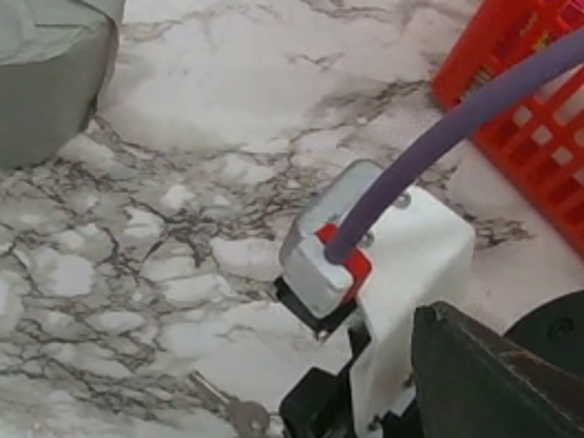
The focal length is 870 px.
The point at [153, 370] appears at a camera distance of 40.2 centimeters.
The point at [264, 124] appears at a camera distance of 47.1 centimeters.
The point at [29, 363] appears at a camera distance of 38.4 centimeters.
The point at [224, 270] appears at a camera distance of 43.2 centimeters.
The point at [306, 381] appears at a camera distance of 29.6 centimeters.
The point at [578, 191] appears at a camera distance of 46.0 centimeters.
